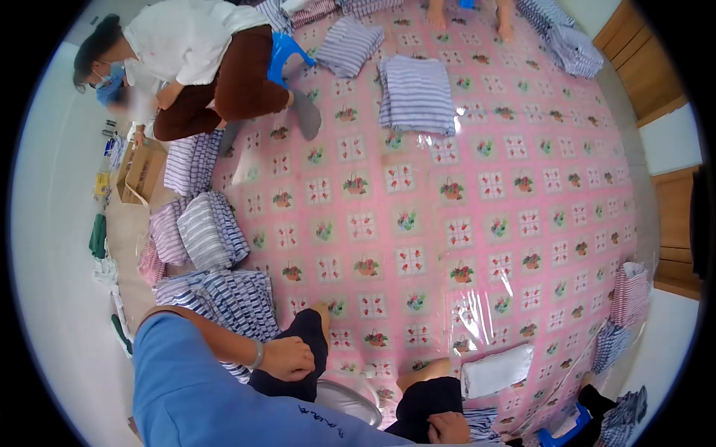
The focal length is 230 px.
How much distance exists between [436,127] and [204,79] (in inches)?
31.93

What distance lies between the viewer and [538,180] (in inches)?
26.19

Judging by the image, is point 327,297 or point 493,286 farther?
point 327,297

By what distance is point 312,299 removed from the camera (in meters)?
0.830

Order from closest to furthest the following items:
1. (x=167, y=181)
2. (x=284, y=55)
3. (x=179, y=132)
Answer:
(x=179, y=132) < (x=284, y=55) < (x=167, y=181)

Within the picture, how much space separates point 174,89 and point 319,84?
1.970 feet

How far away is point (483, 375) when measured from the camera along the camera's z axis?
654mm

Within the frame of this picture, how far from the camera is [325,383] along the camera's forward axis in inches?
25.32

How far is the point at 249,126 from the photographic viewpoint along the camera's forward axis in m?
0.893

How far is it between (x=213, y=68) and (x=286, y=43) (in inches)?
14.56

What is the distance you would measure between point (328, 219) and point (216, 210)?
1.631ft

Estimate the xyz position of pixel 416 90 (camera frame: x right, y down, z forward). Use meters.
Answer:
(0.192, -0.456, 0.670)

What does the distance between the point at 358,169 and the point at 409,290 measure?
0.463m

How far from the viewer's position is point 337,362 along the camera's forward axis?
0.819 m

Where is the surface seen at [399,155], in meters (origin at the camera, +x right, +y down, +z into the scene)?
(0.136, -0.238, 0.765)

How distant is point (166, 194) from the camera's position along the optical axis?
110.3 centimetres

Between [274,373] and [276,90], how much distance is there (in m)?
0.735

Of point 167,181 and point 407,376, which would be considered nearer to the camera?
point 407,376

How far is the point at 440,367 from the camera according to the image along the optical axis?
721 millimetres

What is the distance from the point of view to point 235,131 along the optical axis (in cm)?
90.9

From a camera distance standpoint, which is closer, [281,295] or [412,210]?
[412,210]

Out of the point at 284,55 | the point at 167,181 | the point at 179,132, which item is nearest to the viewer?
the point at 179,132

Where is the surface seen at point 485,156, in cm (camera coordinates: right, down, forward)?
(45.1, -24.3, 71.1)
